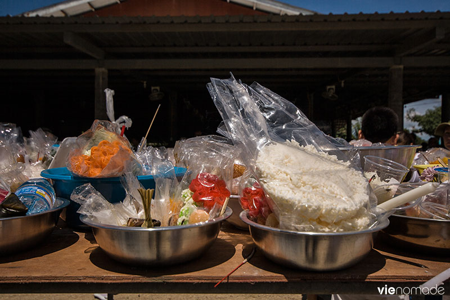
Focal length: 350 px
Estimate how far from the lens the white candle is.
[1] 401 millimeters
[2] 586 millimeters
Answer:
[2] 586 millimeters
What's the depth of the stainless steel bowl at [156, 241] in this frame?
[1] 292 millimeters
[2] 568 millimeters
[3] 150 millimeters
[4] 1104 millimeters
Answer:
[2] 568 millimeters
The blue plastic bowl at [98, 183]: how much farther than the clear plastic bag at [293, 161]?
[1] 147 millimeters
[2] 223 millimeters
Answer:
[1] 147 millimeters
